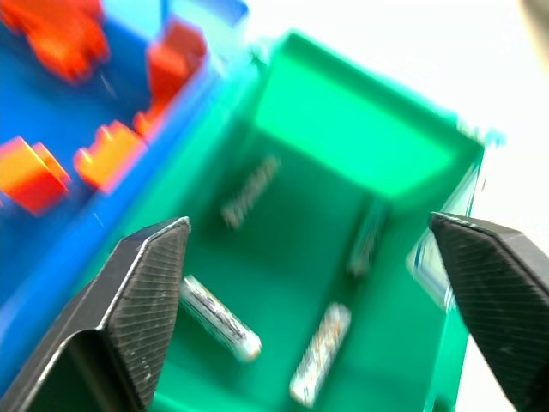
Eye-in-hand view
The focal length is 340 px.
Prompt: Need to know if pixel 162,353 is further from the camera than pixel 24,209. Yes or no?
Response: no

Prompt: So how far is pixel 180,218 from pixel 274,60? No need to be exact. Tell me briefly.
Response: Looks like 5 in.

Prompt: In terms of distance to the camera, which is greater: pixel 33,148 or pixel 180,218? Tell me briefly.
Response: The more distant is pixel 33,148.

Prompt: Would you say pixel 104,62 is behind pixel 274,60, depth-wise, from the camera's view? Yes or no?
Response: yes

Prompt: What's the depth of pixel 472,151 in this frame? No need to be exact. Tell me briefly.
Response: I'd say 8 in.

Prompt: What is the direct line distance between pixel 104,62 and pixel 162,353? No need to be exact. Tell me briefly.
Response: About 9 in, straight-line.

